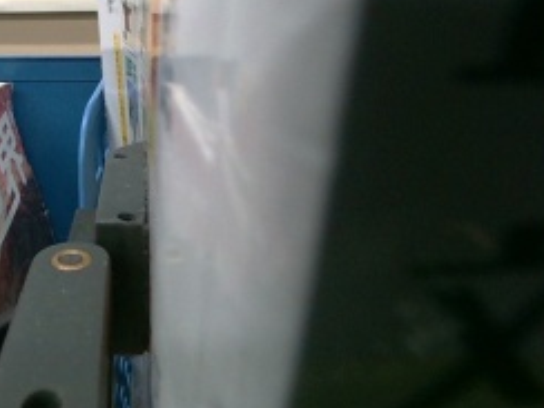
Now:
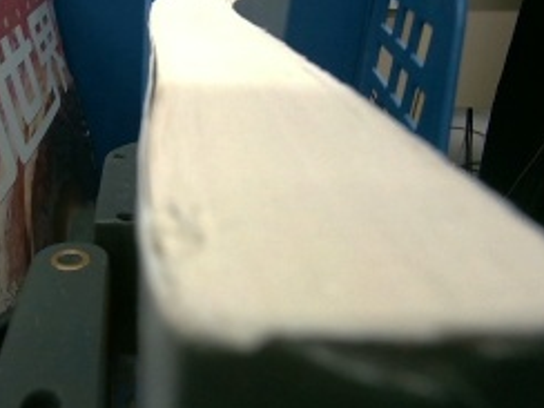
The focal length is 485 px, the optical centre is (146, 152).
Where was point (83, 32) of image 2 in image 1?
[39, 131]
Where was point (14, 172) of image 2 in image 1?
out of view
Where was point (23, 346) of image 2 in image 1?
on the gripper
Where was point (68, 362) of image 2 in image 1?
on the gripper
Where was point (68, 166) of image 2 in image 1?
[27, 252]
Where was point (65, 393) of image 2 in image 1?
on the gripper
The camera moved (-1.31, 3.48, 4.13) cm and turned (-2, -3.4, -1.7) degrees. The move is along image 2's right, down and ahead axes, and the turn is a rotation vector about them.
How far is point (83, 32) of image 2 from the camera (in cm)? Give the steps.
Same point in image 1: (39, 131)
Lens distortion: small
Corrected for the turn = (39, 131) rotated by (2, 3.4, 1.7) degrees = (70, 112)
Parallax in y = 112 - 32 = 80 px
Pixels from centre = 112 - 152 = -40 px
Depth = (focal length * move down - pixels from centre * move ahead) / parallax = (485 * 3.48 - (-40) * 4.13) / 80 = (1687.8 - (-165.2)) / 80 = 1853 / 80 = 23.2 cm
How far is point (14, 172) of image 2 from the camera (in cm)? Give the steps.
Same point in image 1: out of view, so can't triangulate
Depth by eye: about 15.7 cm
